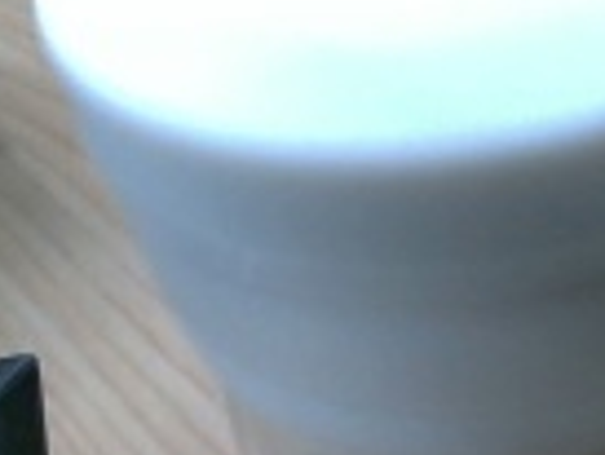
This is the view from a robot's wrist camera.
**In this picture, how far from the camera is point (59, 443) in meters? Roughly is fine.**
0.24 m

**Distance of point (41, 108) from camera < 0.18 m?**
No

**Please tell me the depth of point (77, 214) as seen from the camera. I need it in meters. Roughly is fine.**
0.30 m

